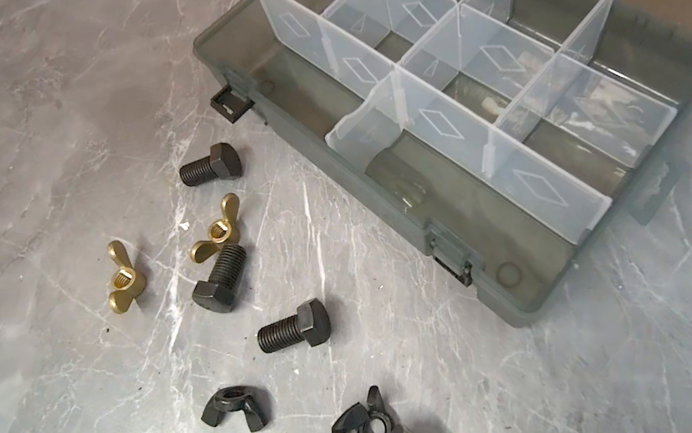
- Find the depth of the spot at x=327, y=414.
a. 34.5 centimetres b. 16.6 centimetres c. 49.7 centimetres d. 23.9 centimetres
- d. 23.9 centimetres
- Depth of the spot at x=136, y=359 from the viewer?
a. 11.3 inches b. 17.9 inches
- a. 11.3 inches
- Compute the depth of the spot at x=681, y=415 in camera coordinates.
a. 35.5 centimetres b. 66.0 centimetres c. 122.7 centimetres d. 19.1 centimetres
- d. 19.1 centimetres
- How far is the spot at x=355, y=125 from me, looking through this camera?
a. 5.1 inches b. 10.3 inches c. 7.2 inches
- b. 10.3 inches
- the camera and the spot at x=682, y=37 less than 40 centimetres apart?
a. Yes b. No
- a. Yes
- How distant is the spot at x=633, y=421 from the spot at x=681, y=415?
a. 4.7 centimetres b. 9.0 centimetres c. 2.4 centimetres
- c. 2.4 centimetres
